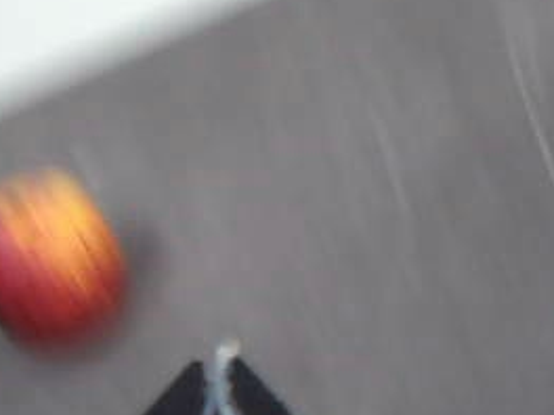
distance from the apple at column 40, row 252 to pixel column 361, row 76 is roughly 0.25 metres
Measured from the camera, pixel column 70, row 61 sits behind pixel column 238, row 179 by 0.22 metres.
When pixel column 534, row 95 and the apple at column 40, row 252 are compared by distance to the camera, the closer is the apple at column 40, row 252.
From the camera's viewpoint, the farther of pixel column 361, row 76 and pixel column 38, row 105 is pixel column 38, row 105.
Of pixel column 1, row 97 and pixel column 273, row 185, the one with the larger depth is pixel column 1, row 97.
